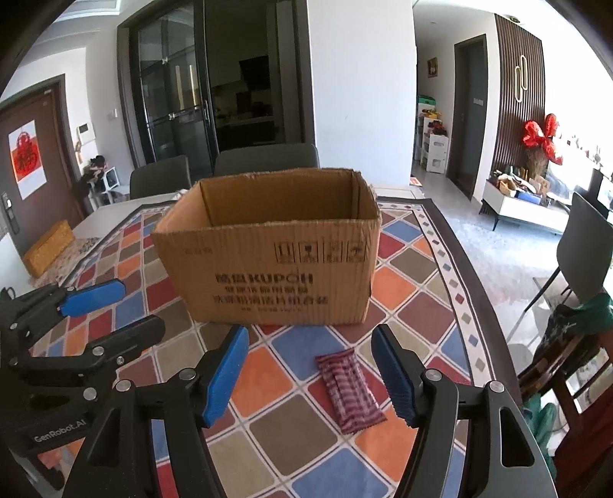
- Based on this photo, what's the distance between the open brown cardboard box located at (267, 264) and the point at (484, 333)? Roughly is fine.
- 297 mm
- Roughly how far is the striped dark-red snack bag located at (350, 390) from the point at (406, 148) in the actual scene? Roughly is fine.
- 1405 mm
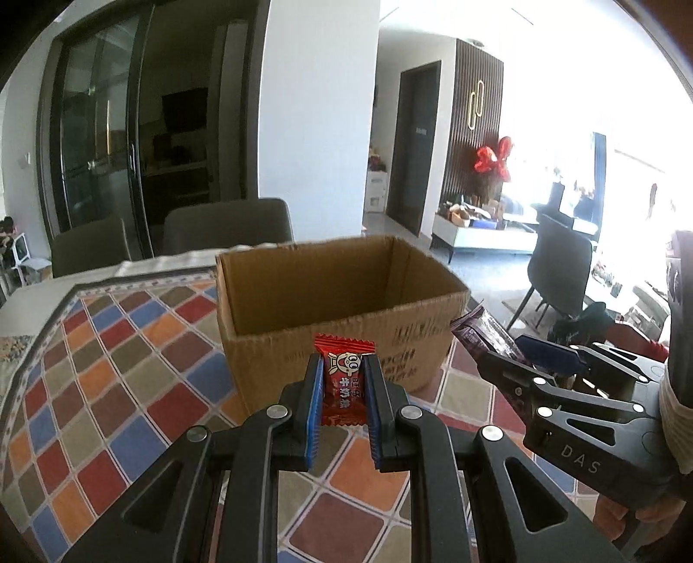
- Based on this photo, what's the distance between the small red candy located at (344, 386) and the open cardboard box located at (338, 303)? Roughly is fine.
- 265 mm
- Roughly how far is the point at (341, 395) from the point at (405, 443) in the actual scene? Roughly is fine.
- 43 mm
